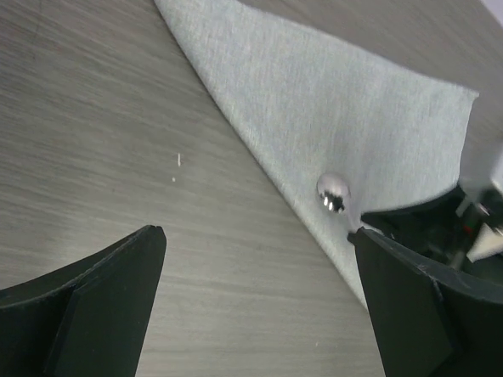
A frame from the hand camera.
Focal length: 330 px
Robot self-check: advance 9 cm in gripper direction; still short of the cloth at x=315, y=104?
=> Yes.
For the next grasp on the cloth at x=315, y=104, shift left or shift right?
=> Right.
